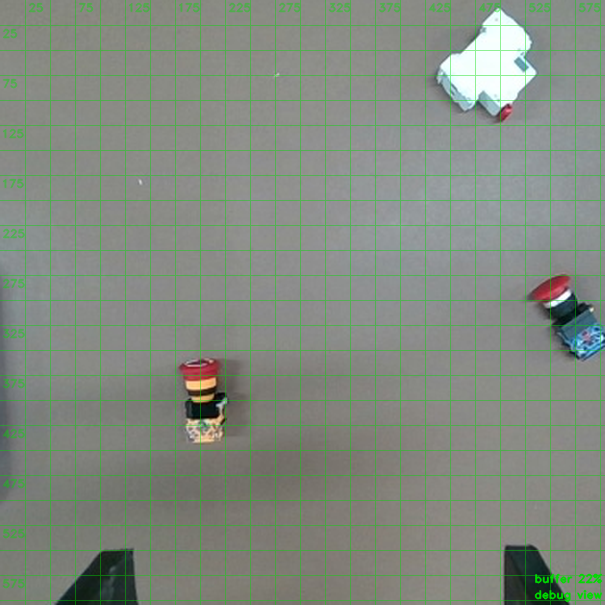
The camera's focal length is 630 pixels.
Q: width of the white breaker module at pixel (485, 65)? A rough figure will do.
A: Approximately 85 mm
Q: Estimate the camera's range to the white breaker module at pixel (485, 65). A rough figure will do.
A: Approximately 559 mm
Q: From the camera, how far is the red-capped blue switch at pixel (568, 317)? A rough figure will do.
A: Approximately 593 mm
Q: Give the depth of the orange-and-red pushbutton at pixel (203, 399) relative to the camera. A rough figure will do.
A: Approximately 600 mm
